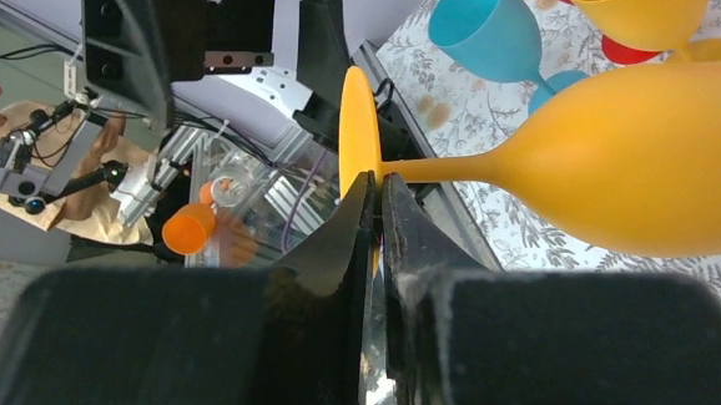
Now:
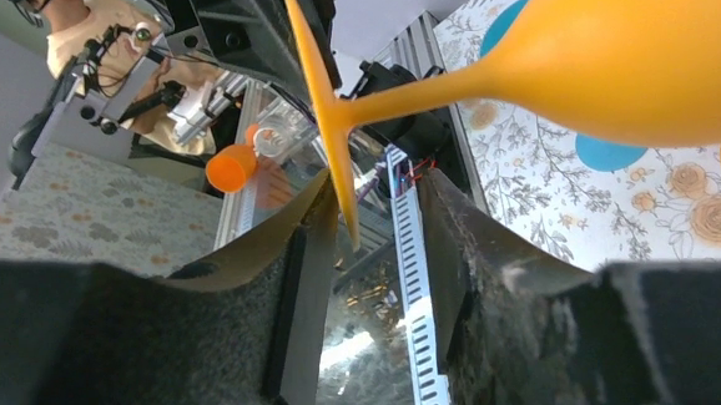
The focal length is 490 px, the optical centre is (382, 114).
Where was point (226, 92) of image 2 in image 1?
[172, 161]
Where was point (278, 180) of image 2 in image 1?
[239, 236]
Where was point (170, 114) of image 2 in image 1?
[113, 193]
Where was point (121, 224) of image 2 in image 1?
hidden
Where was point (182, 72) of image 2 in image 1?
[124, 151]
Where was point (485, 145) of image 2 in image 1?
[445, 140]
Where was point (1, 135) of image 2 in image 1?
out of view
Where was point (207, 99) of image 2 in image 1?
[152, 172]
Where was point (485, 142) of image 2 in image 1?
[445, 138]
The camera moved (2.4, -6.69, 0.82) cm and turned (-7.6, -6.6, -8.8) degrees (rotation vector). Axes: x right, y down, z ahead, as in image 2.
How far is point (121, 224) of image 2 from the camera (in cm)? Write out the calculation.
Match in image 1: hidden, so can't triangulate
Estimated depth ≈ 213.2 cm
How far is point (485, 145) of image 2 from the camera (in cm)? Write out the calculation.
Match in image 1: (445, 140)
Lens distortion: small
Without the rotation = (445, 140) rotated by (7.6, 6.6, 8.8) degrees = (504, 89)
Shift in y = 89 − 145 = -56 px
Pixels from centre = 89 − 114 = -25 px
Depth = (focal length × move down − pixels from centre × move ahead) / shift = (490 × (-6.69) − (-25) × 0.82) / (-56) = (-3278.1 − (-20.5)) / (-56) = -3257.6 / (-56) = 58.2 cm
